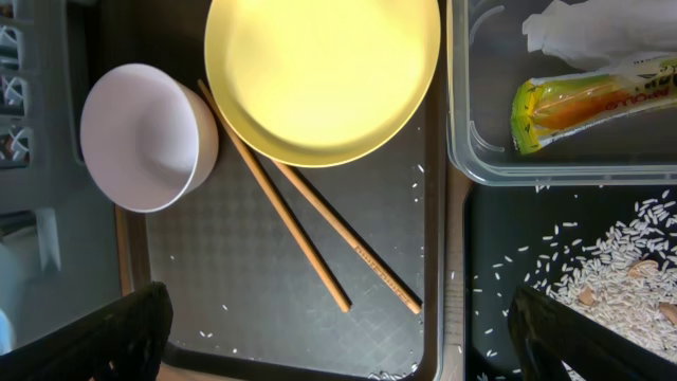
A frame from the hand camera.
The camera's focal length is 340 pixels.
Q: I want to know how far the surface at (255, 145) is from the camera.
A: approximately 11 inches
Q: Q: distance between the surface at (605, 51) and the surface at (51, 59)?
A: approximately 17 inches
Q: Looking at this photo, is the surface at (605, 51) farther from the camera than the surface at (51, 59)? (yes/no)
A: no
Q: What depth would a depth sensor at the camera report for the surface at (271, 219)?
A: approximately 12 inches
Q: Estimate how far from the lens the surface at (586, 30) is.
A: approximately 8 inches
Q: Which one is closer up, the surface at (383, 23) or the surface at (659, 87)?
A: the surface at (659, 87)
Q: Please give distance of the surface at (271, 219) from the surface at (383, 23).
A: approximately 7 inches
